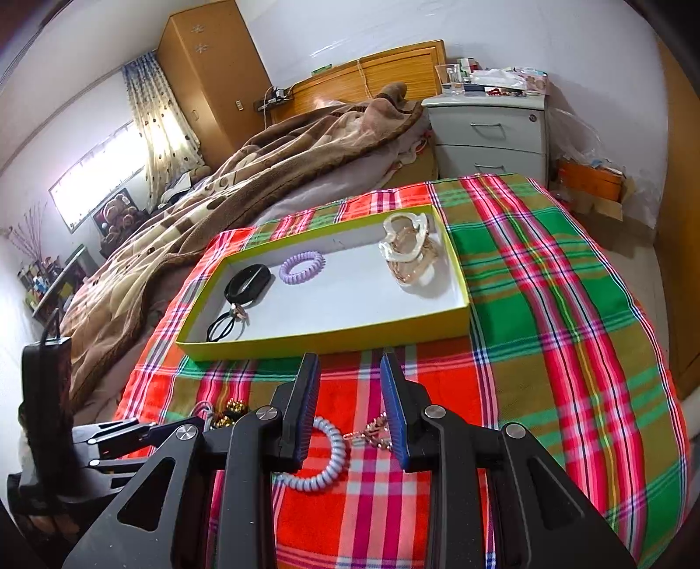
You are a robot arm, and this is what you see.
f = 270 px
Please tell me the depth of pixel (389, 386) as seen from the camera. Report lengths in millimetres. 97 mm
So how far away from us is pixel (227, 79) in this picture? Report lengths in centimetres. 139.0 cm
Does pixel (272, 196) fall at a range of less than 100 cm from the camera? Yep
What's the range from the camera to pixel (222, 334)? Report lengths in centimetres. 25.2 cm
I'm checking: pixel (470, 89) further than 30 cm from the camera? Yep
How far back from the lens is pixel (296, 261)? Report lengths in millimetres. 323 mm
